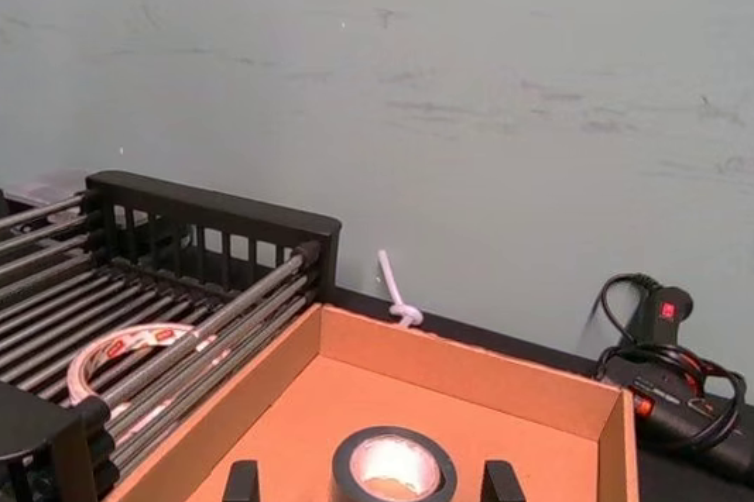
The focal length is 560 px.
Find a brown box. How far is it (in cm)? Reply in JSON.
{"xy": [343, 372], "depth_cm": 37.7}
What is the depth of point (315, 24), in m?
0.42
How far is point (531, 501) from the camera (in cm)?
28.6
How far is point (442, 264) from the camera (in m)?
0.45
